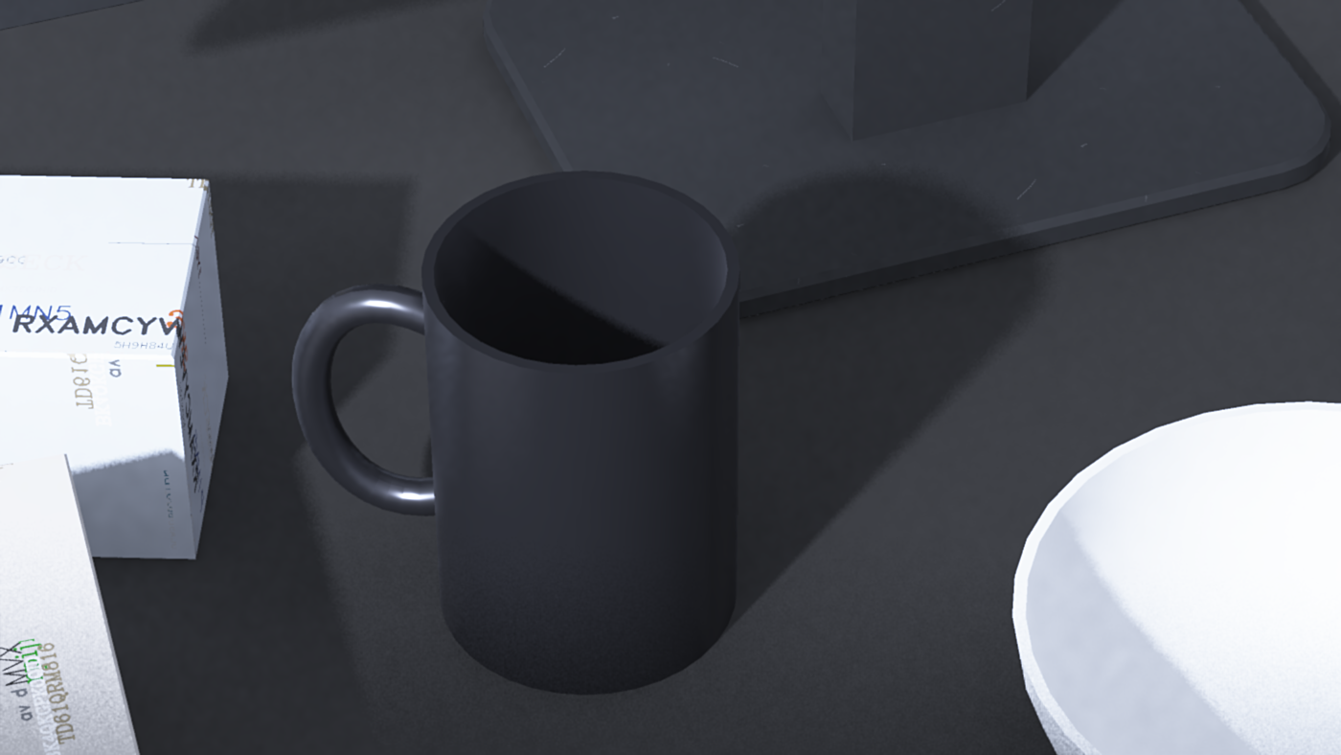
Prompt: Is pixel x=410, y=197 at a shallower depth than pixel x=452, y=252?
(1) No
(2) Yes
Response: 1

Prompt: Not the pixel distance, the real one: how far is the mug near x=560, y=455 from pixel x=644, y=642?
(1) 7 cm
(2) 1 cm
(3) 3 cm
(4) 2 cm
Response: 1

Prompt: So how far away from us is the mug near x=560, y=455 in this picture?
(1) 195 cm
(2) 50 cm
(3) 387 cm
(4) 99 cm
Response: 4

Prompt: Could you work out the distance between pixel x=201, y=506 and pixel x=1227, y=544?
(1) 27 cm
(2) 12 cm
(3) 3 cm
(4) 6 cm
Response: 1

Prompt: camera to pixel x=201, y=506 distance pls
(1) 781 cm
(2) 109 cm
(3) 210 cm
(4) 405 cm
Response: 2

Prompt: distance from camera to pixel x=1244, y=561?
(1) 350 cm
(2) 105 cm
(3) 57 cm
(4) 191 cm
Response: 2

Prompt: depth of pixel x=1227, y=544
(1) 105 cm
(2) 49 cm
(3) 72 cm
Response: 1

Prompt: How far is pixel x=1099, y=519 from where the picture was taken?
(1) 103 cm
(2) 164 cm
Response: 1

